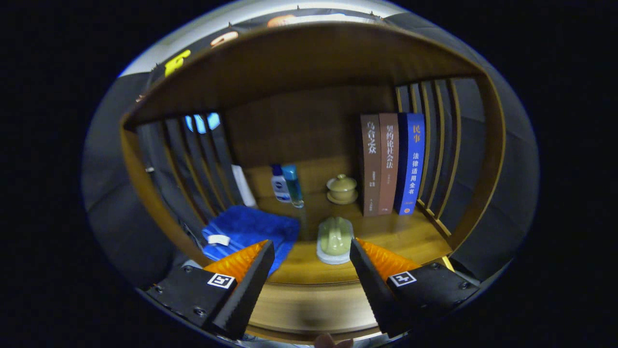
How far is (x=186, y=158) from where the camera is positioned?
0.851ft

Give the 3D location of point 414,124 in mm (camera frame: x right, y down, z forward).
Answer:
(191, -120, 236)

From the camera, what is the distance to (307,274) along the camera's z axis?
0.239m

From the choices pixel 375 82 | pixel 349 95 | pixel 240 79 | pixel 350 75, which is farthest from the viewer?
pixel 349 95

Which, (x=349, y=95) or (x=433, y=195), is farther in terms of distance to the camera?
(x=349, y=95)

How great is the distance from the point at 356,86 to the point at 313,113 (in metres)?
0.158

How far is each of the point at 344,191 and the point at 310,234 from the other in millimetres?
154

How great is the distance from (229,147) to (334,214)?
1.267ft

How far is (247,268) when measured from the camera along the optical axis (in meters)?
0.086

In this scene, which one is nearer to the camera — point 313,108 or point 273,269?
point 273,269

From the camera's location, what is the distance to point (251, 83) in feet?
0.742

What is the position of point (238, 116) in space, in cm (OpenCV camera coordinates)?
(-22.6, -22.2, 40.4)

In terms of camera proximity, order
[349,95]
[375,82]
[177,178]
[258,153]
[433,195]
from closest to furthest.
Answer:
[177,178] → [433,195] → [375,82] → [349,95] → [258,153]

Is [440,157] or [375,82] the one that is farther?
[375,82]

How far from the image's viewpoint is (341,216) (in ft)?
1.261

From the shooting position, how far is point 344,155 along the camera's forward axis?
453mm

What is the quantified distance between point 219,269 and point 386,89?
54.2 centimetres

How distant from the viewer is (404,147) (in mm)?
271

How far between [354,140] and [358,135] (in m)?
0.119

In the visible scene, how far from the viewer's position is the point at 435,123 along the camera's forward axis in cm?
23.9

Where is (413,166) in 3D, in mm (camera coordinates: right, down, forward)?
(205, -33, 278)

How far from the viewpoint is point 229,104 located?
347 mm

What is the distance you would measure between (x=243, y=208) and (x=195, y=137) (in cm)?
23.0
